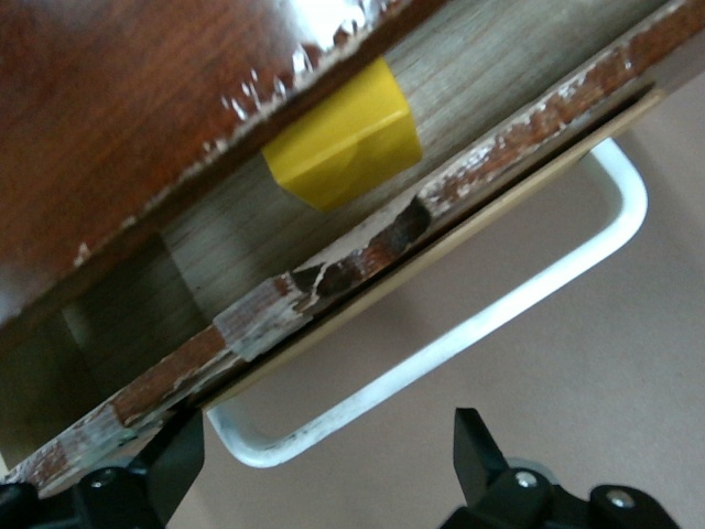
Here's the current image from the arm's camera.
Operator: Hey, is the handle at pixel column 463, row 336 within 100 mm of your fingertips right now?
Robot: yep
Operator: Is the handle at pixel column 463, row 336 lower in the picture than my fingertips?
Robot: nope
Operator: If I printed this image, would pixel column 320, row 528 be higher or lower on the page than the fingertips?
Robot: lower
